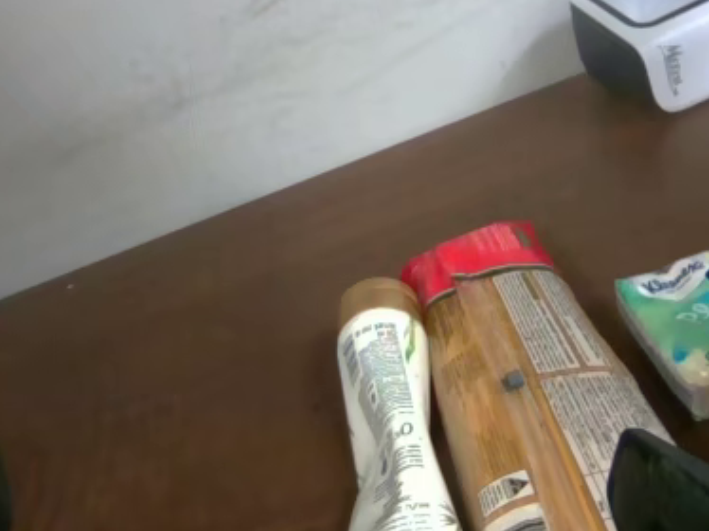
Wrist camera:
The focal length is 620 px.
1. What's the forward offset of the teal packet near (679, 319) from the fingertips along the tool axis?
about 6.3 inches
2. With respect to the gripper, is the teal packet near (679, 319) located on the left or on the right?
right
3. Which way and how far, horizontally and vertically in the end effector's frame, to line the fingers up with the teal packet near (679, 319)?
right: 6.4 inches; down: 2.9 inches
